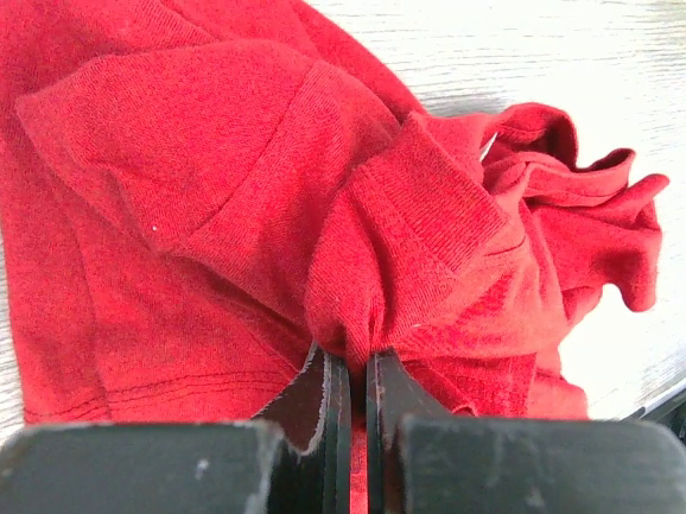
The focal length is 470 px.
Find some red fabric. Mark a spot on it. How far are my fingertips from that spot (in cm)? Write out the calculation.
Where the fingertips would meet: pixel (356, 344), depth ≈ 14.9 cm
Red fabric: pixel (227, 192), depth ≈ 14.3 cm
Forward = object depth - fingertip depth = 14.3 - 14.9 = -0.6 cm
Right of the fingertips ≈ -3.9 cm
Down from the fingertips ≈ -4.7 cm
Distance = sqrt(forward^2 + right^2 + down^2) = sqrt((-0.6)^2 + (-3.9)^2 + (-4.7)^2) = 6.1 cm
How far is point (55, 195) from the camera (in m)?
0.15
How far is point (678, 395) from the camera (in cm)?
42.8
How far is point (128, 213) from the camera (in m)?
0.15
